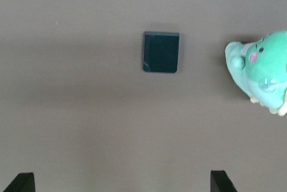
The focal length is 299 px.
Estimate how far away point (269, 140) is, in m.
0.66
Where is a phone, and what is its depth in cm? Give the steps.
Location: (160, 51)
Edge pixels: (159, 72), (161, 32)
Apparent size = √((161 − 159)² + (72 − 32)²) = 40 px
Real size ≈ 8.5 cm
Depth = focal length × real size ÷ apparent size = 299 × 8.5 ÷ 40 = 63.5 cm
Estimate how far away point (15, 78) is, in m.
0.66
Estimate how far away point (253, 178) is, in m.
0.69
